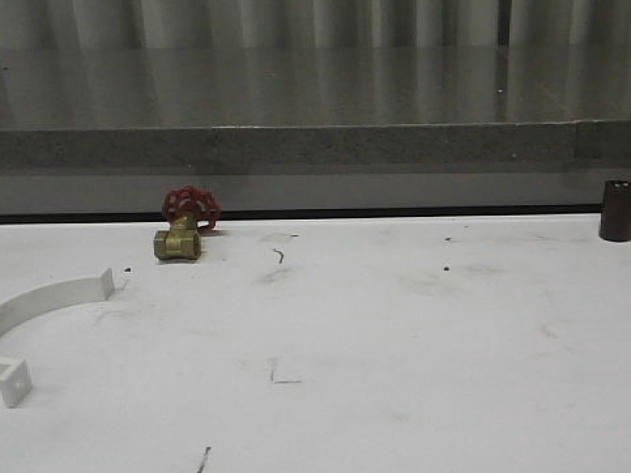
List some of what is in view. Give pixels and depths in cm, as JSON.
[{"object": "brass valve red handwheel", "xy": [192, 211], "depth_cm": 60.0}, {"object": "dark brown cylindrical capacitor", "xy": [619, 199], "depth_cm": 57.5}, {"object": "grey stone counter", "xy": [77, 106], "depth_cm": 132.6}]
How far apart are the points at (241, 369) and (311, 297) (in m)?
0.106
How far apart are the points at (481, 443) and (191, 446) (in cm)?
15.8
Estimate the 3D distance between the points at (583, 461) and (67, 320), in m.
0.380
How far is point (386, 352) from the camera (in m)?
0.435
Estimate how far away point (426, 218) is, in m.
0.657
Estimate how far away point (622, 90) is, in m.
1.277
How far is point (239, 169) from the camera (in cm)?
63.4
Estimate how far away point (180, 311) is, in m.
0.490
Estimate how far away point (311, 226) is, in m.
0.643
